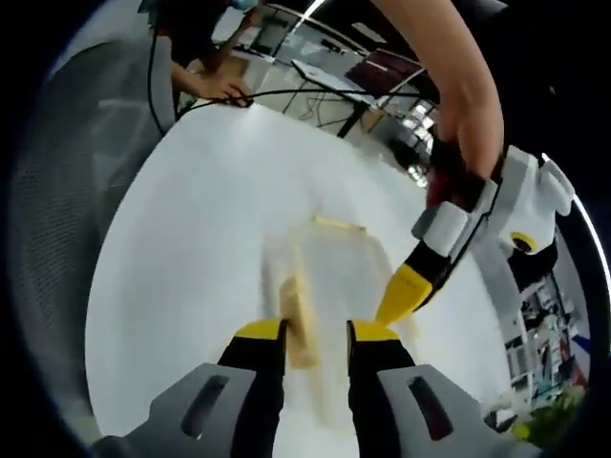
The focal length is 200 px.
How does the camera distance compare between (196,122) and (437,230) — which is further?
(196,122)

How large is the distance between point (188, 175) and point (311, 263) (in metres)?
0.194

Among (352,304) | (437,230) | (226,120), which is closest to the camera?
(437,230)

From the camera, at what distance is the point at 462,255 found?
0.148 meters

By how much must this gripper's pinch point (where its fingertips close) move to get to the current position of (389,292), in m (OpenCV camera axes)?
(0.043, -0.013, 0.004)

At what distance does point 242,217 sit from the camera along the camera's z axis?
0.223 meters

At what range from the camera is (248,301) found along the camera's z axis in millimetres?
171

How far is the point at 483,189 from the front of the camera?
9.9cm

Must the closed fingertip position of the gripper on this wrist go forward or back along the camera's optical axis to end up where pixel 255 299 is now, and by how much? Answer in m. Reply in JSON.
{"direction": "forward", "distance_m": 0.048}

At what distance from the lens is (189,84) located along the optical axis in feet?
1.011

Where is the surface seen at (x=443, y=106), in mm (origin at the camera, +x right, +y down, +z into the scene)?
(113, -110, 123)

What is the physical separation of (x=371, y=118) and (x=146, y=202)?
17.675 ft

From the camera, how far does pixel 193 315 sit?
0.136 m

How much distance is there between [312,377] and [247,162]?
295 millimetres

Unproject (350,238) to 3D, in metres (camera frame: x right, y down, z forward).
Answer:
(0.057, 0.009, 0.305)

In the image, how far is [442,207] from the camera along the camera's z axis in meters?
0.114

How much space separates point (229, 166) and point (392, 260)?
30.3cm

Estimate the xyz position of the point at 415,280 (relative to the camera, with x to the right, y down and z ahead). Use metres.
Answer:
(0.068, 0.032, 0.120)

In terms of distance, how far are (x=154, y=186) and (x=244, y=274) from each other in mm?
154

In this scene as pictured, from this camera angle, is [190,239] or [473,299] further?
[473,299]

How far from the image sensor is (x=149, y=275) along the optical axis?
131mm

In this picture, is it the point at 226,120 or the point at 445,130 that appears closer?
the point at 445,130

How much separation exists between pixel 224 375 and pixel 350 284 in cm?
21.2

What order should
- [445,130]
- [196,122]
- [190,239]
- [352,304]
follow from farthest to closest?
1. [196,122]
2. [352,304]
3. [190,239]
4. [445,130]

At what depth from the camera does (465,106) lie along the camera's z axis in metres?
0.101

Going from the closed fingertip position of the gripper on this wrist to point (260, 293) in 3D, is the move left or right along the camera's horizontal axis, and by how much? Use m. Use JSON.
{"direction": "left", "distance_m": 0.062}

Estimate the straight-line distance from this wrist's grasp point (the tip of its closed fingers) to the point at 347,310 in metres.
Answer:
0.103
